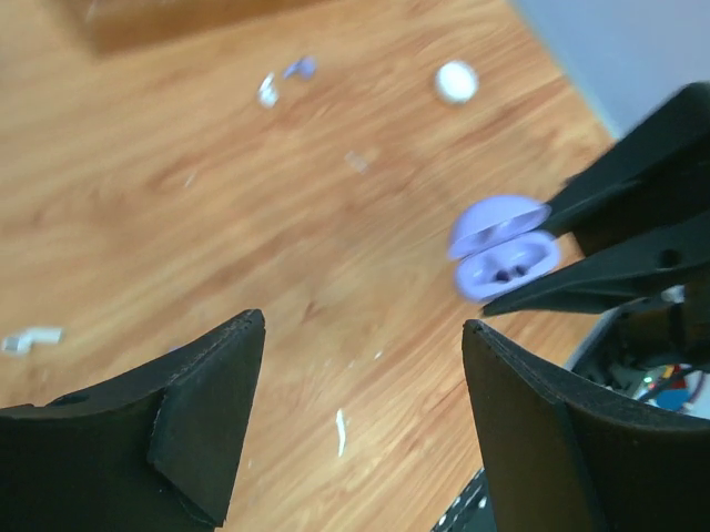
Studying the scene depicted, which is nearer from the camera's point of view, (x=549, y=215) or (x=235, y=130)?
(x=549, y=215)

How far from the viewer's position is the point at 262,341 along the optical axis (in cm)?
15.0

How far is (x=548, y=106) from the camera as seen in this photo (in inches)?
22.35

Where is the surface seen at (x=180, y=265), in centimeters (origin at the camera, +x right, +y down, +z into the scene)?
(-14.2, -0.4, 33.8)

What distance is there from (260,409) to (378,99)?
33.2 cm

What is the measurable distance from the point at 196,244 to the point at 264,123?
13.4 centimetres

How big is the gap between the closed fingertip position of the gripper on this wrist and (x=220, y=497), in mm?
66

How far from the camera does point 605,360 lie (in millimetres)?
464

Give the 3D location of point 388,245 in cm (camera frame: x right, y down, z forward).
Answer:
(2.6, -2.3, 41.5)

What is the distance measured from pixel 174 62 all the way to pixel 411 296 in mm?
302

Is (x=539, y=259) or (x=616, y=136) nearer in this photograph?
(x=539, y=259)

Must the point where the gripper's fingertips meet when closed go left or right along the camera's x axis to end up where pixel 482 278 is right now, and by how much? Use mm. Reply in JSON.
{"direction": "right", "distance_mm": 54}

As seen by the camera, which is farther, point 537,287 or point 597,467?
point 537,287

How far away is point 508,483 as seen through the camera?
9.8cm

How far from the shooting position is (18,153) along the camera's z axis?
0.317m

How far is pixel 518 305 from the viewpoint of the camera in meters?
0.206

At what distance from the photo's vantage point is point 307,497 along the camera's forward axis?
325 mm

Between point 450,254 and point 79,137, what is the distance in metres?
0.313

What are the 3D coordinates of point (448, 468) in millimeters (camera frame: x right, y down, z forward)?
(75, 172, 374)

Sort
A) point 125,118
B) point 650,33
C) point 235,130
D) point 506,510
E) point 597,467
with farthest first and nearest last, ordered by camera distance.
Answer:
point 650,33
point 235,130
point 125,118
point 506,510
point 597,467

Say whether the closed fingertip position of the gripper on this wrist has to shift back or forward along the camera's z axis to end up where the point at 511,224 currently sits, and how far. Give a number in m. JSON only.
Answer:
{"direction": "forward", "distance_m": 0.036}

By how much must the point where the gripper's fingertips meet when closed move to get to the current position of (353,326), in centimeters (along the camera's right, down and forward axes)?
(-0.7, 3.1, 22.9)

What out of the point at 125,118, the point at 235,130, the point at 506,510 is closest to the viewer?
the point at 506,510

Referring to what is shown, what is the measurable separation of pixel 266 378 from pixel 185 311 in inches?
3.17

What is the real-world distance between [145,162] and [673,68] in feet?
2.217

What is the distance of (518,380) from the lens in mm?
92

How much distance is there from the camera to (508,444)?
9.8 centimetres
